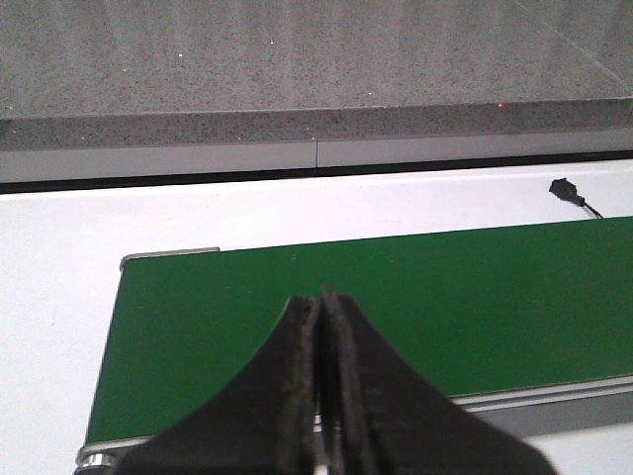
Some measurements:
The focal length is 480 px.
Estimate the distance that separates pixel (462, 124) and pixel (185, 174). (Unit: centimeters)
I'd say 33.6 centimeters.
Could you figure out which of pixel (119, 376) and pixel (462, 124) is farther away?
pixel (462, 124)
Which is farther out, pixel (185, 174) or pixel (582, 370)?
Pixel (185, 174) lies farther out.
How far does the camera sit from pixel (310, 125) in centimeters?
The camera is 55.1 centimeters from pixel (310, 125).
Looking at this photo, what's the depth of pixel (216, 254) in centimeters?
That's 40.1 centimeters.
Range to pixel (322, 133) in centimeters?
Maybe 56.1 centimeters.
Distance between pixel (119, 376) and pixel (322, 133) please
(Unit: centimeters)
About 34.3 centimeters, straight-line.
